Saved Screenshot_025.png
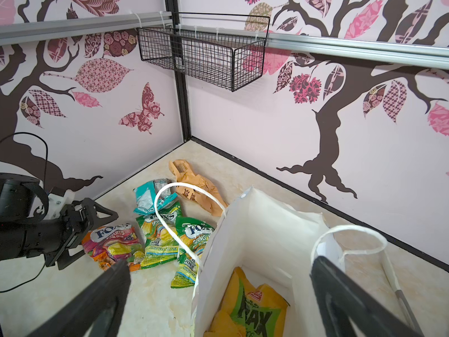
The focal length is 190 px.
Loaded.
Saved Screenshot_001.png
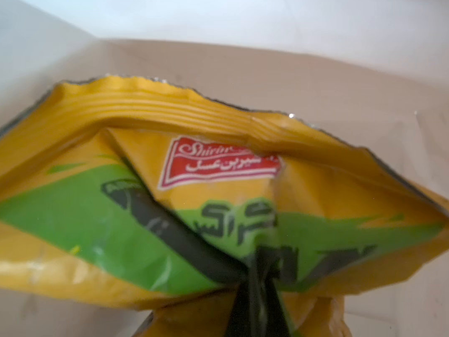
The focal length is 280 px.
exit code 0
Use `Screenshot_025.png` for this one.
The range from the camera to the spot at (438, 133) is 41.6 cm.
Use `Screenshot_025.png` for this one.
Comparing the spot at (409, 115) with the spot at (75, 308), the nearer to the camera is the spot at (75, 308).
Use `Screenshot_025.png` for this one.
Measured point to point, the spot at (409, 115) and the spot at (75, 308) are 61.2 cm apart.
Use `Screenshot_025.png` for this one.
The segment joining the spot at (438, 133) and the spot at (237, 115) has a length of 52.4 cm.
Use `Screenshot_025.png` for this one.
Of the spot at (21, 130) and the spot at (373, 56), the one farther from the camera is the spot at (21, 130).
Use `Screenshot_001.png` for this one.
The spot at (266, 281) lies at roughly 7.7 cm from the camera.
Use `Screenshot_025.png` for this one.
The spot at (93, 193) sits 68.2 cm from the camera.
